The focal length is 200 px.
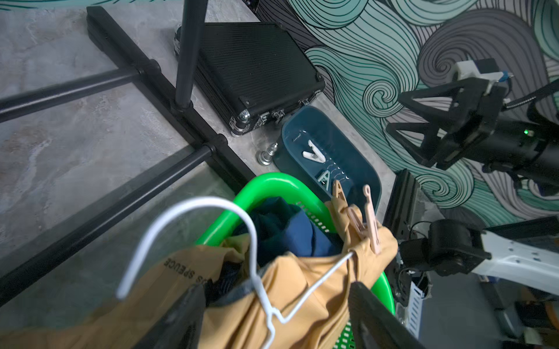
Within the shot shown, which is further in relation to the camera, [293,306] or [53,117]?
[53,117]

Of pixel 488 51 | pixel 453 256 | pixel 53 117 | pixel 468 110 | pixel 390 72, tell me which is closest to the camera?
pixel 468 110

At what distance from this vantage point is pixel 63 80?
282 millimetres

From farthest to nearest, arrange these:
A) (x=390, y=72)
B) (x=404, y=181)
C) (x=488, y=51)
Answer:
(x=404, y=181), (x=390, y=72), (x=488, y=51)

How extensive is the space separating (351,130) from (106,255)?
0.605 m

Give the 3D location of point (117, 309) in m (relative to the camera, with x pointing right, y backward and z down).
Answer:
(-0.121, -0.149, 0.093)

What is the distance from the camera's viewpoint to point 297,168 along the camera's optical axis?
0.357 m

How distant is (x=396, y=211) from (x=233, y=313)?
0.545 m

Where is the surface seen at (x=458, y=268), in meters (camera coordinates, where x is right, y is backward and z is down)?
(0.325, -0.346, 0.149)

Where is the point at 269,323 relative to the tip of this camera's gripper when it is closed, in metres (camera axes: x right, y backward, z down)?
(-0.005, -0.044, 0.046)

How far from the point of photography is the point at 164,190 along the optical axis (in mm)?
289

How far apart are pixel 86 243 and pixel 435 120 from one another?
0.425 m

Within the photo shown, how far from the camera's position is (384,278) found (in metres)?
0.289

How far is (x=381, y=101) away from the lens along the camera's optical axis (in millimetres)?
599

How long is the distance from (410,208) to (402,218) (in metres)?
0.065

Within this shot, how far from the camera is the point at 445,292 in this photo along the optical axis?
1.645 ft

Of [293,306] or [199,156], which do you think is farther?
[199,156]

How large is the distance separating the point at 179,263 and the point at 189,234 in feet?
0.381

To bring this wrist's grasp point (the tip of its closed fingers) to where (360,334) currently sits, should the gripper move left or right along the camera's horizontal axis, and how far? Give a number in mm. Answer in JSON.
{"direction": "right", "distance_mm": 35}

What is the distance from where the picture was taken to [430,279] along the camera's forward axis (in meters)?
0.484

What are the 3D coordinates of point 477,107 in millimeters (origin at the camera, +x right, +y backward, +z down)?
(231, -223, -76)

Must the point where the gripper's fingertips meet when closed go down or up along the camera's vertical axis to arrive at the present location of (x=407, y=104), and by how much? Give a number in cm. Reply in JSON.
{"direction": "up", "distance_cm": 14.3}

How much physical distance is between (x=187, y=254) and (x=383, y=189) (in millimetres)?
542

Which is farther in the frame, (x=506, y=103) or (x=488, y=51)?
(x=488, y=51)

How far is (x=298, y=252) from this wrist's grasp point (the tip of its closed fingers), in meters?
0.118

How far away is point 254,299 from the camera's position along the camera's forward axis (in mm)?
134

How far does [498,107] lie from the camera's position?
0.218 metres
